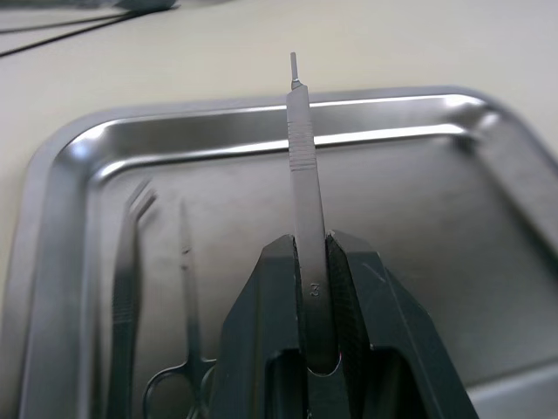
Question: Give me the range from the camera to the point at [35, 373].
Answer: Around 12.5 cm

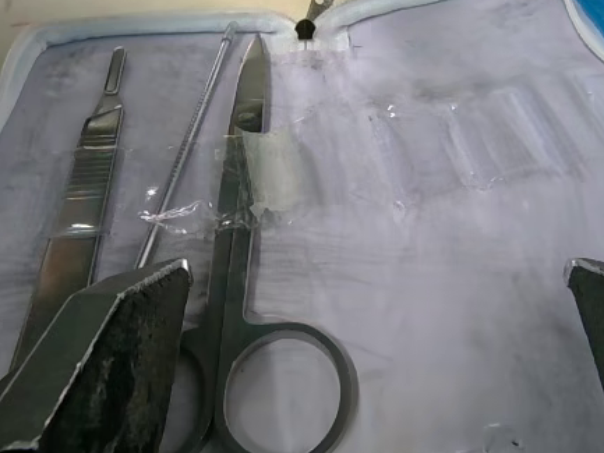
Question: Give me the range from the camera to the point at [197, 59].
Answer: Around 16.2 cm

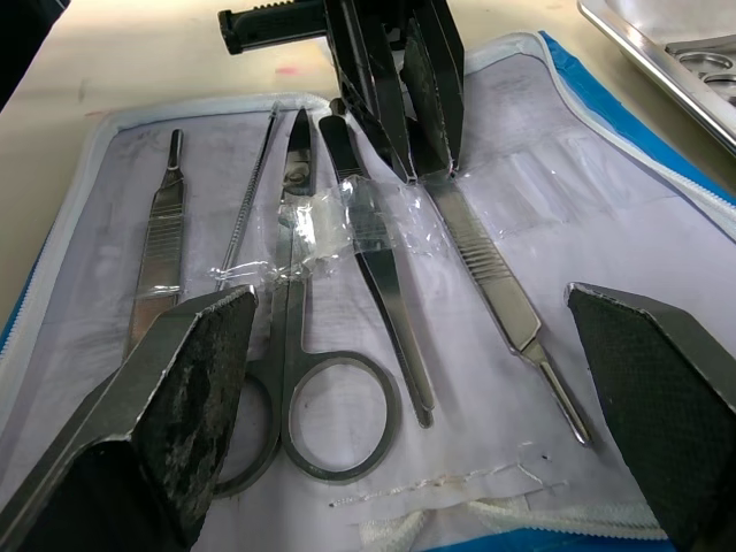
Question: Give me the range from the camera to the point at [529, 317].
Answer: Around 9.4 cm

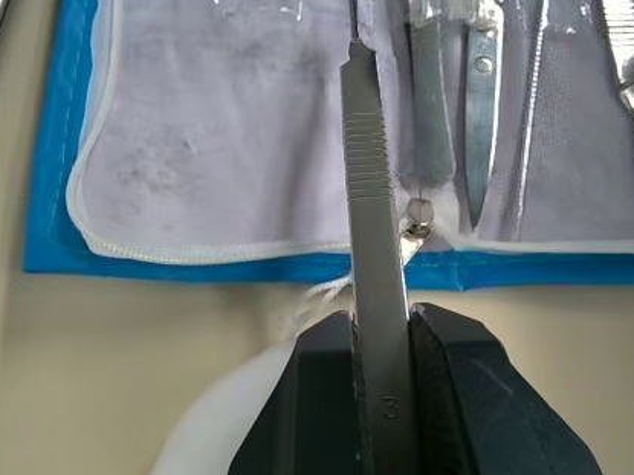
Question: Give me the range from the camera to the flat silver instrument seen at [373, 191].
Answer: Around 10.4 cm

